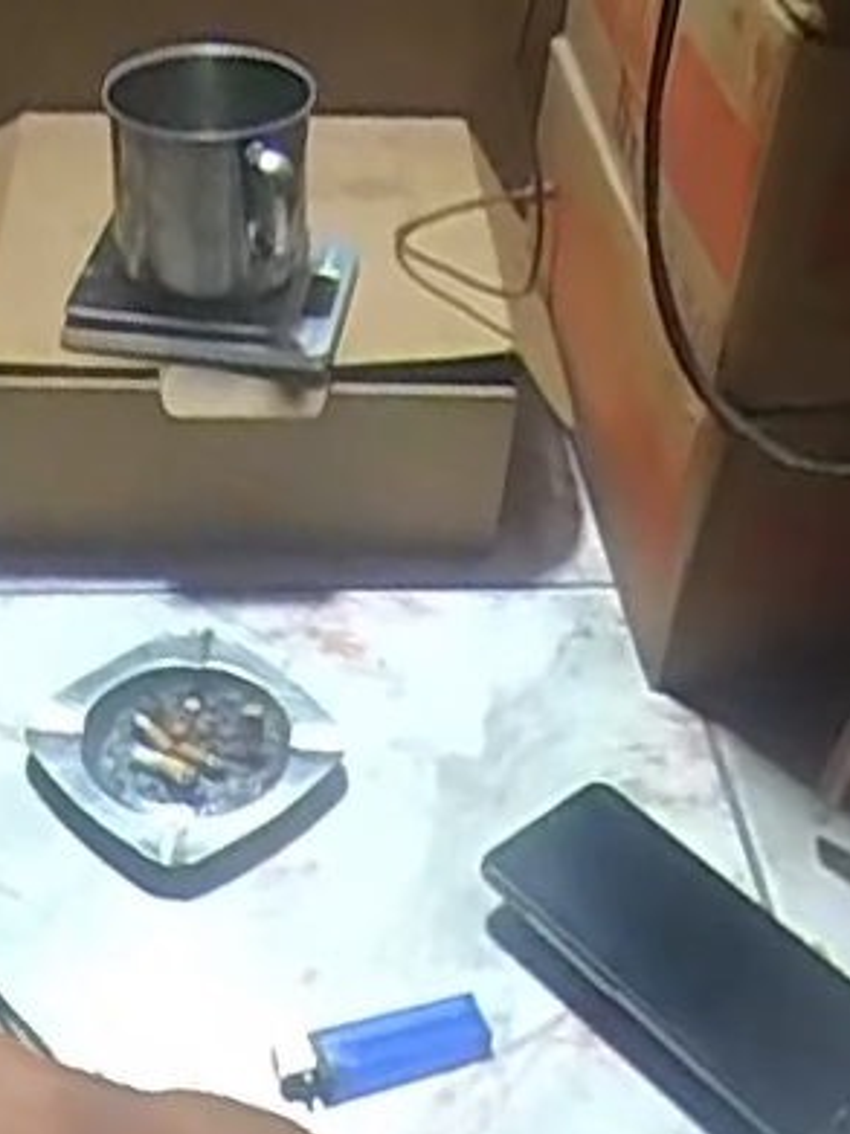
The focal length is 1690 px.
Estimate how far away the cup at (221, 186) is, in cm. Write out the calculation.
Opposite edges: (208, 40), (208, 300)
Actual size ≈ 11.8 cm
Size in pixels = 300 − 40 = 260 px
Distance = focal length × actual size ÷ size in pixels = 1690 × 11.8 ÷ 260 = 76.7 cm
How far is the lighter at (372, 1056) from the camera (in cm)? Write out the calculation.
Opposite edges: (278, 1082), (487, 1021)
Actual size ≈ 8.1 cm
Size in pixels = √((487 − 278)² + (1082 − 1021)²) = 218 px
Distance = focal length × actual size ÷ size in pixels = 1690 × 8.1 ÷ 218 = 62.8 cm
